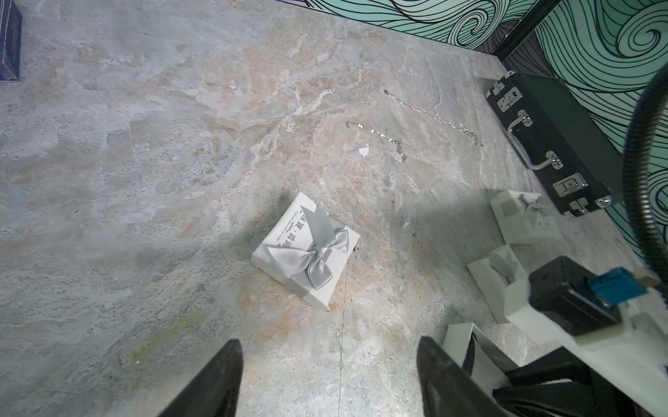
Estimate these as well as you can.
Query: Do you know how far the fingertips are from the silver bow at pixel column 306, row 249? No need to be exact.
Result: 0.11 metres
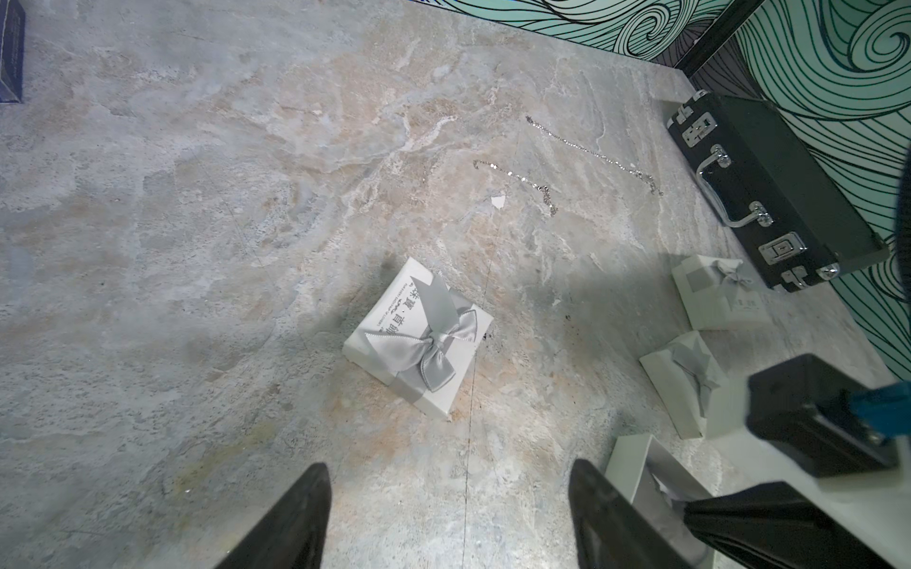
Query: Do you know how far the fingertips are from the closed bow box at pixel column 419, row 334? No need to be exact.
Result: 0.11 metres
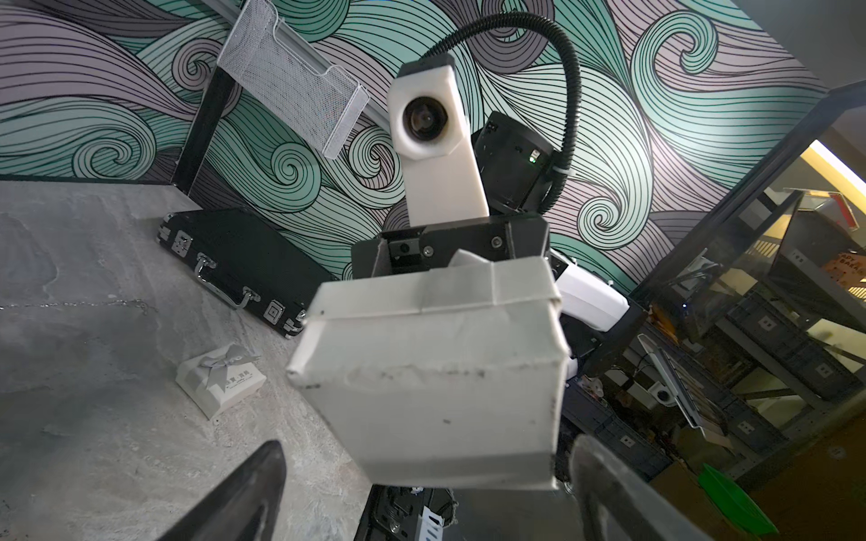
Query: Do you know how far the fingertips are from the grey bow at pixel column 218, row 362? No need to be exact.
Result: 0.42 metres
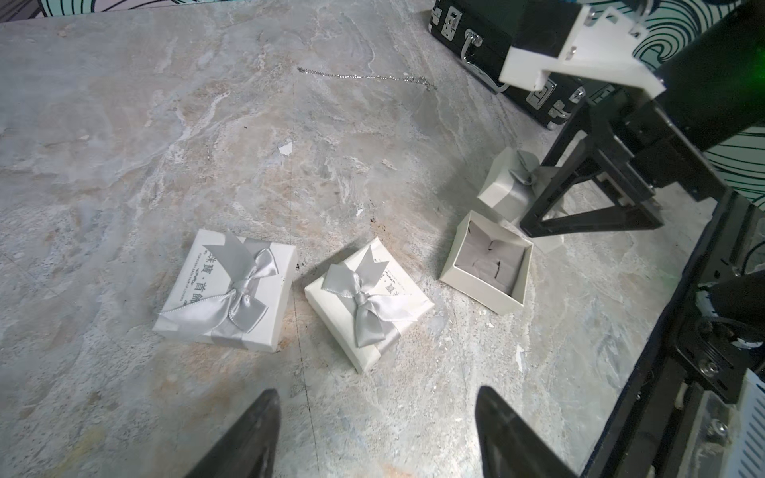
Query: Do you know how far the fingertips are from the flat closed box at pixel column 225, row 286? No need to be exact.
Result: 0.14 metres
